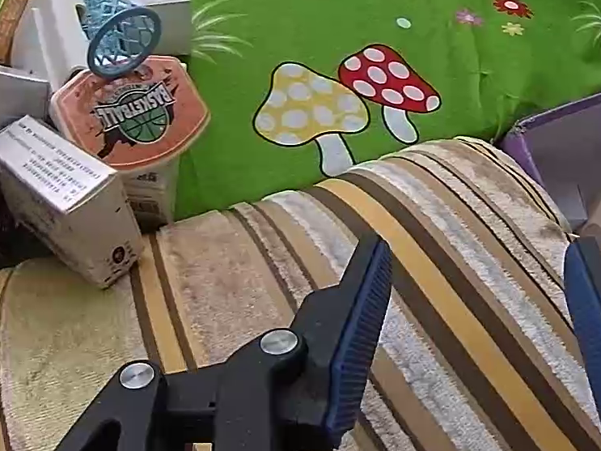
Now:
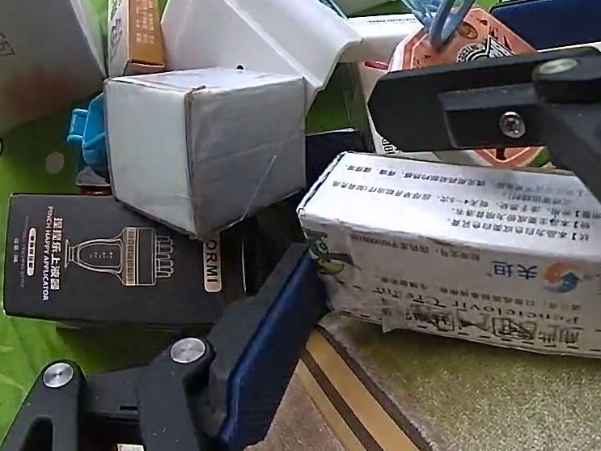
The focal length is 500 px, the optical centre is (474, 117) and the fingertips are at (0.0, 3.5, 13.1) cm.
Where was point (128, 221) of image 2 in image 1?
out of view
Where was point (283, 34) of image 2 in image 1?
[53, 53]
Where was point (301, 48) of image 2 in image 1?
[57, 64]
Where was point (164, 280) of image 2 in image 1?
out of view
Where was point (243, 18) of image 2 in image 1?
[40, 38]
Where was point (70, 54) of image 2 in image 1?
out of view
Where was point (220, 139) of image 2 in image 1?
out of view
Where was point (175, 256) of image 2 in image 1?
out of view
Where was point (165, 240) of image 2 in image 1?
out of view
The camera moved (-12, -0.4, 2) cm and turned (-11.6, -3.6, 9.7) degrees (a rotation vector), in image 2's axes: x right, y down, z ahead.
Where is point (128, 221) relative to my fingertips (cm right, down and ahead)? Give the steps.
Match in image 1: out of view, so can't triangulate
Depth ~ 11.5 cm
Right of the camera ~ -9.8 cm
Down from the camera ~ 3.0 cm
Offset = (right, down, depth) - fingertips = (-9.8, 3.0, 11.5) - (0.0, 3.5, 13.1) = (-9.8, -0.5, -1.6) cm
Between the fingers? no
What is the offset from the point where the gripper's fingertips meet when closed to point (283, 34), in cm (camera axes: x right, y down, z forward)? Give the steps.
Match in image 1: (53, 53)
Lens distortion: too large to triangulate
Depth ~ 14.5 cm
Right of the camera ~ -5.9 cm
Down from the camera ~ -2.6 cm
Offset = (right, down, depth) - fingertips = (-5.9, -2.6, 14.5) - (0.0, 3.5, 13.1) = (-5.9, -6.1, 1.4) cm
Between the fingers? no
